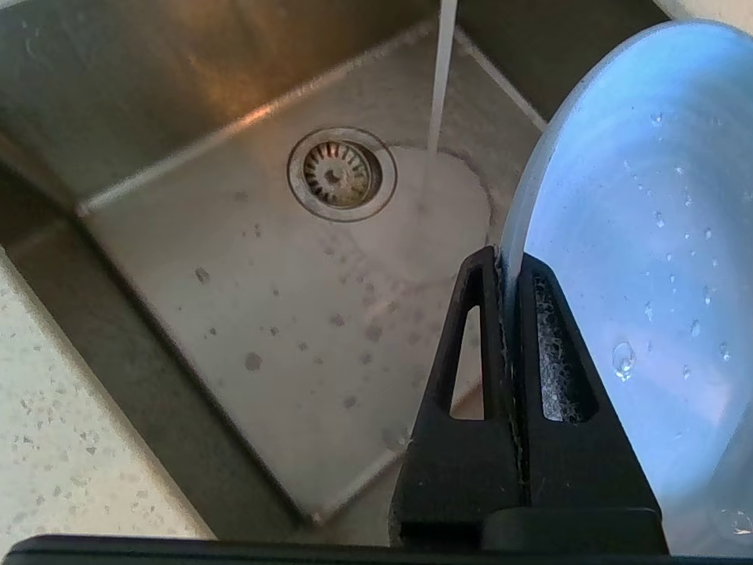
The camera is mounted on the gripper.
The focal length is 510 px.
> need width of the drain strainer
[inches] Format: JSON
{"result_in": 4.9}
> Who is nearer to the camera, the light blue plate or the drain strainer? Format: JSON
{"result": "light blue plate"}
